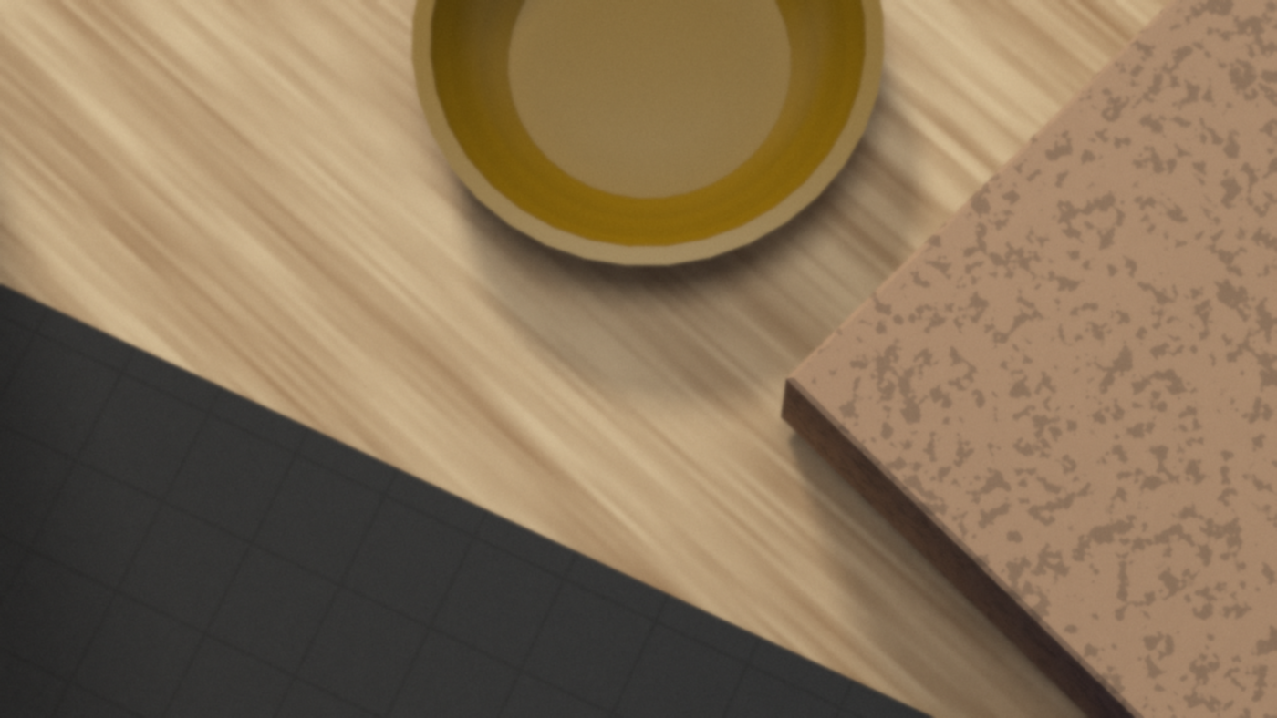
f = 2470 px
The spot at pixel (1198, 466) is at a depth of 36.5 centimeters.
The depth of the spot at pixel (920, 497) is 36.5 centimeters.
Judging by eye, the spot at pixel (825, 676) is 39.1 centimeters from the camera.
The spot at pixel (920, 497) and the spot at pixel (1198, 466) sit about 4.1 centimeters from each other.
The spot at pixel (1265, 143) is at a depth of 37.6 centimeters.
Relative to the camera, the spot at pixel (89, 466) sits at a depth of 40.2 centimeters.
The camera's distance to the spot at pixel (373, 143) comes out to 41.5 centimeters.
The spot at pixel (1188, 632) and the spot at pixel (825, 676) sit about 6.0 centimeters from each other.
